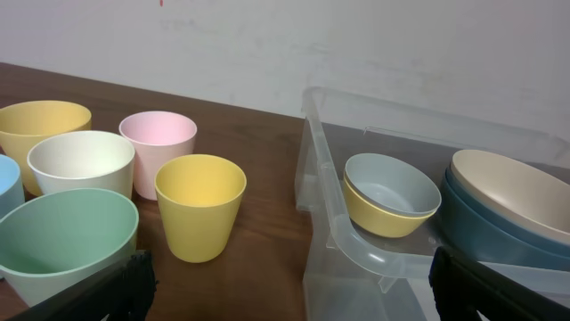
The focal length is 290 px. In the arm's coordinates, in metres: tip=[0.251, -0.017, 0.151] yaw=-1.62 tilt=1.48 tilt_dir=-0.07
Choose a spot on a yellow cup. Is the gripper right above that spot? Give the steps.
Yellow cup: pixel (200, 181)
Where the gripper would land: below the picture
Gap right in the picture ≈ -0.065 m
Gap up in the picture ≈ 0.174 m
Picture right, in the arm's axes = (cos(yaw), sin(yaw)) = (cos(-1.62), sin(-1.62)) = (-0.049, -0.999)
Picture up, in the arm's axes = (-sin(yaw), cos(yaw)) = (0.999, -0.049)
Move = gap right × picture right + gap up × picture up = -0.065 × (-0.049, -0.999) + 0.174 × (0.999, -0.049) = (0.177, 0.056) m
New position = tip + move = (0.251, -0.017) + (0.177, 0.056) = (0.428, 0.039) m
Distance to move = √(0.177² + 0.056²) = 0.186 m
Lined up (within 0.02 m)? 0.186 ≥ 0.02, so no
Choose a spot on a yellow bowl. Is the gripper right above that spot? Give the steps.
Yellow bowl: pixel (380, 222)
Where the gripper would land: below the picture
Gap right in the picture ≈ 0.136 m
Gap up in the picture ≈ 0.179 m
Picture right, in the arm's axes = (cos(yaw), sin(yaw)) = (cos(-1.62), sin(-1.62)) = (-0.049, -0.999)
Picture up, in the arm's axes = (-sin(yaw), cos(yaw)) = (0.999, -0.049)
Move = gap right × picture right + gap up × picture up = 0.136 × (-0.049, -0.999) + 0.179 × (0.999, -0.049) = (0.172, -0.145) m
New position = tip + move = (0.251, -0.017) + (0.172, -0.145) = (0.423, -0.162) m
Distance to move = √(0.172² + (-0.145)²) = 0.225 m
Lined up (within 0.02 m)? 0.225 ≥ 0.02, so no
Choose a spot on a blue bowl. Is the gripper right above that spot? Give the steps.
Blue bowl: pixel (476, 236)
Where the gripper would land: below the picture
Gap right in the picture ≈ 0.240 m
Gap up in the picture ≈ 0.166 m
Picture right, in the arm's axes = (cos(yaw), sin(yaw)) = (cos(-1.62), sin(-1.62)) = (-0.049, -0.999)
Picture up, in the arm's axes = (-sin(yaw), cos(yaw)) = (0.999, -0.049)
Move = gap right × picture right + gap up × picture up = 0.240 × (-0.049, -0.999) + 0.166 × (0.999, -0.049) = (0.154, -0.248) m
New position = tip + move = (0.251, -0.017) + (0.154, -0.248) = (0.405, -0.265) m
Distance to move = √(0.154² + (-0.248)²) = 0.292 m
Lined up (within 0.02 m)? 0.292 ≥ 0.02, so no
